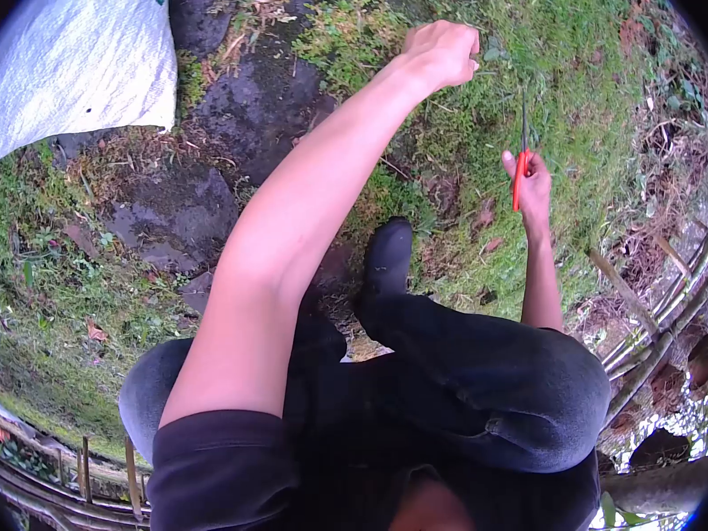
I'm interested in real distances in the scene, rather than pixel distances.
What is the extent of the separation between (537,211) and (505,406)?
0.294m

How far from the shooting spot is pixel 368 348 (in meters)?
0.755

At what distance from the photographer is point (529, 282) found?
0.372 metres

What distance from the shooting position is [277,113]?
11.49 inches

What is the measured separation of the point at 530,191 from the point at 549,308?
0.594 ft

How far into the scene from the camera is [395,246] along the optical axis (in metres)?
0.475

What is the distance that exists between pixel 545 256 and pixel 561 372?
0.812ft

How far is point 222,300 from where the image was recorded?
16.6cm

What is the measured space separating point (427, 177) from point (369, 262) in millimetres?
191

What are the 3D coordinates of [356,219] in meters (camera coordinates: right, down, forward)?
(0.004, -0.076, 0.449)

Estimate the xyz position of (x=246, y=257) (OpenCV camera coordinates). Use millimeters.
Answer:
(-73, -6, 175)

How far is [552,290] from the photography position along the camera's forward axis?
0.338 metres

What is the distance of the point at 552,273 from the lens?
1.112 ft

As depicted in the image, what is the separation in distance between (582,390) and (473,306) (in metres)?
0.777

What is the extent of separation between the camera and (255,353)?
5.94 inches

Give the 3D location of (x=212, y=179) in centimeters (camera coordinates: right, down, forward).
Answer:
(-18.9, -11.6, 31.7)

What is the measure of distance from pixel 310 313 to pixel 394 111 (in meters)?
0.390

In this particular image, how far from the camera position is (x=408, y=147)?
1.377ft
